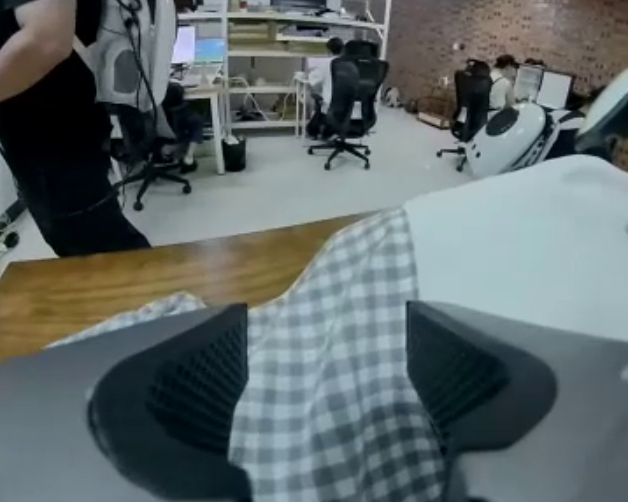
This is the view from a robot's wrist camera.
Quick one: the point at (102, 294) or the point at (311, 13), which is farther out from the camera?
point at (311, 13)
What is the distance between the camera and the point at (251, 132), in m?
2.76
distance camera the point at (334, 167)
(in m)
2.18
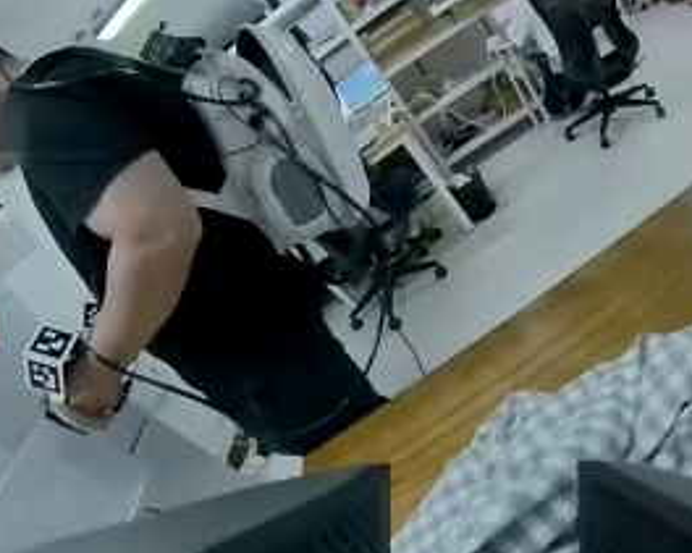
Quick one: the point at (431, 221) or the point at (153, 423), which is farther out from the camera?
point at (431, 221)
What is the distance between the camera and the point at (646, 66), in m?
2.07
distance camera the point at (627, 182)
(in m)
1.42
